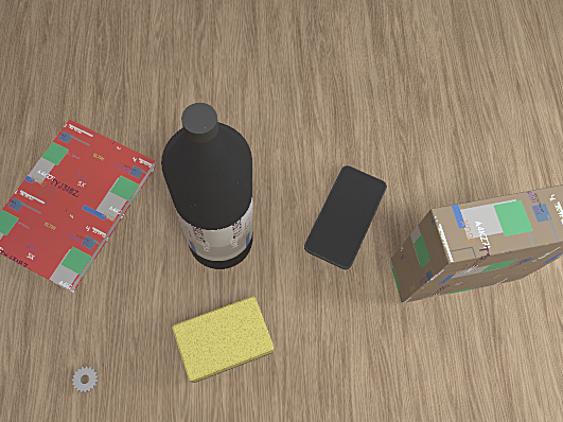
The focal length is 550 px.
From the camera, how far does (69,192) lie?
2.454ft

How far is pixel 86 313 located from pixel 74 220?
4.98 inches

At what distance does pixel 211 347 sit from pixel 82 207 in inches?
10.40

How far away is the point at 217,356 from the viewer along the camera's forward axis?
2.151 feet

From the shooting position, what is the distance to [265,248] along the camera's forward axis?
74.7cm

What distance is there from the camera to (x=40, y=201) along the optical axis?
741 millimetres

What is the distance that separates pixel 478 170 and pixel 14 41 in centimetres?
73.2

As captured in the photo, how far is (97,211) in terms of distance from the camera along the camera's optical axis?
0.740 m

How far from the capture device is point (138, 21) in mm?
877

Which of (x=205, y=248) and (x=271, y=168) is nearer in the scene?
(x=205, y=248)

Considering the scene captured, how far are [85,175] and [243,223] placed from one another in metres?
0.277

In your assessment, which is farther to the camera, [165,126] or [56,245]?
[165,126]

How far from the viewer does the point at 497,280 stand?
71.3 cm

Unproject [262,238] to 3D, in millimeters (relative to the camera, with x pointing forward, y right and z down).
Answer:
(753, -26, 37)

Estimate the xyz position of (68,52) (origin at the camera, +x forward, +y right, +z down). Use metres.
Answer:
(0.850, -0.330, -0.245)

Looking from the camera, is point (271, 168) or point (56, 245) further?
point (271, 168)

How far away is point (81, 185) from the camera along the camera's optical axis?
2.470 ft
